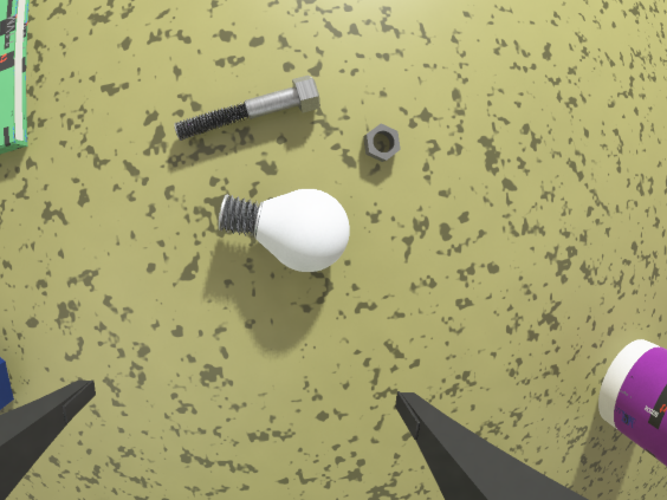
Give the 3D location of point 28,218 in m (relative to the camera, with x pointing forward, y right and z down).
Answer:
(0.142, -0.135, -0.015)

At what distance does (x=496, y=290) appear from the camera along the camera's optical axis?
0.174 metres

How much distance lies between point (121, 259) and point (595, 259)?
8.99 inches

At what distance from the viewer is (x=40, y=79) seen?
0.135 m

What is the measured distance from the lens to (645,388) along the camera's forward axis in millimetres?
160

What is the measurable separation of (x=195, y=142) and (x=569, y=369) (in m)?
0.216

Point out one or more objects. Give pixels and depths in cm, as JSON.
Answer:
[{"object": "bulb", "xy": [292, 227], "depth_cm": 13.0}, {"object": "nut", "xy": [392, 138], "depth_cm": 15.5}, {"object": "bolt", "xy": [254, 108], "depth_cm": 14.1}]

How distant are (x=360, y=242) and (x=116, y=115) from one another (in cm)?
11.5

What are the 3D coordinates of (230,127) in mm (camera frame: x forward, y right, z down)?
(150, -40, -49)

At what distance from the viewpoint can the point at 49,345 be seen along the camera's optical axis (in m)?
0.149

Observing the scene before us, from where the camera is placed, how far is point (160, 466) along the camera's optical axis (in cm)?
16.3

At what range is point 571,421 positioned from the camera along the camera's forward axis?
0.192 meters

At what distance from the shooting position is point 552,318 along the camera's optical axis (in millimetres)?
180

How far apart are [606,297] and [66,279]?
10.60 inches

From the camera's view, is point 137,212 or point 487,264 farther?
point 487,264

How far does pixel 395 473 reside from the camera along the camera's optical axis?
17.9cm

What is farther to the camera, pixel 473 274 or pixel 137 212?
pixel 473 274
